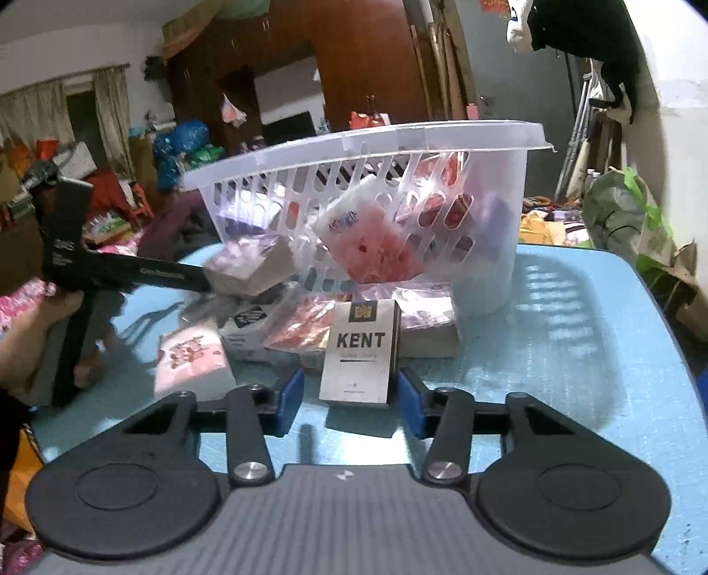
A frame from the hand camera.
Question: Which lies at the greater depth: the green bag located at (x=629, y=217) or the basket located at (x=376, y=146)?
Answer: The green bag

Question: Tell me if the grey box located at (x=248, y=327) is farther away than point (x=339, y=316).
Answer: Yep

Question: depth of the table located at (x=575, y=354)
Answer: 16.5 centimetres

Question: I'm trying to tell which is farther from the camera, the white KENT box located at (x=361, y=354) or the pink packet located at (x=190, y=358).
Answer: The pink packet

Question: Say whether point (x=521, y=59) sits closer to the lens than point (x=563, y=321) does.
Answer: Nope

